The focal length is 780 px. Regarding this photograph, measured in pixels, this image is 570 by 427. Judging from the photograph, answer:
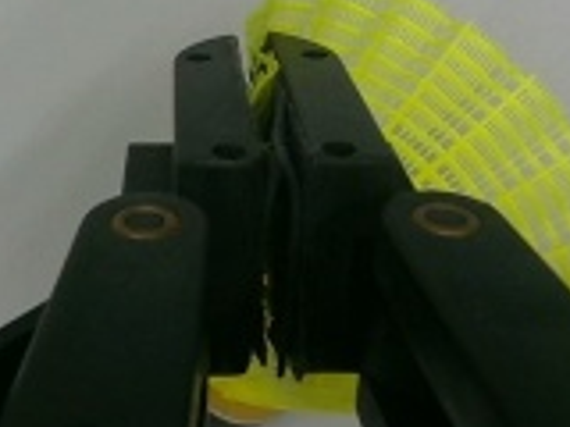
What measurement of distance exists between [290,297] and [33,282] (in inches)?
3.14

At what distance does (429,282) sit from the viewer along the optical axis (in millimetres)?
73

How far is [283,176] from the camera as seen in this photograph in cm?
9.7

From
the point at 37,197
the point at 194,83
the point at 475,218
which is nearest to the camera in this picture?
the point at 475,218

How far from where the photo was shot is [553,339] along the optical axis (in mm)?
66

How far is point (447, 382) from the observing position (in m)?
0.068

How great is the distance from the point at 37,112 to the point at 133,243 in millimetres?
89

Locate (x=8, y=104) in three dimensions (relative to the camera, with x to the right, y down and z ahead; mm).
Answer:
(-57, -22, 154)

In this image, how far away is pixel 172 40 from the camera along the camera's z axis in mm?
157

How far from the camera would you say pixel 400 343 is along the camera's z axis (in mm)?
83

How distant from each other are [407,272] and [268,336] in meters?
0.027

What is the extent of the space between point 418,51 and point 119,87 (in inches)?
2.44

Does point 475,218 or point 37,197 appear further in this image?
point 37,197

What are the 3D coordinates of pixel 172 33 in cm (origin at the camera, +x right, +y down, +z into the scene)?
(-2.3, -3.7, 15.7)

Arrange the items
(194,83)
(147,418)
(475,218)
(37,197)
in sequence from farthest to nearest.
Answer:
1. (37,197)
2. (194,83)
3. (475,218)
4. (147,418)

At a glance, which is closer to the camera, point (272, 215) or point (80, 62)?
point (272, 215)

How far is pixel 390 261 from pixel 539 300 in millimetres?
15

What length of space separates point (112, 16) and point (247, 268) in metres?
0.088

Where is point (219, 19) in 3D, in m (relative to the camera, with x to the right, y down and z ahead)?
(-0.014, -0.040, 0.158)

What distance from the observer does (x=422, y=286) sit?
0.073 meters

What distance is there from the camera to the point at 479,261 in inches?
3.02

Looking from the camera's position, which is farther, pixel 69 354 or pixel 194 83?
pixel 194 83

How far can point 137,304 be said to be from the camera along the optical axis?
6.8 cm
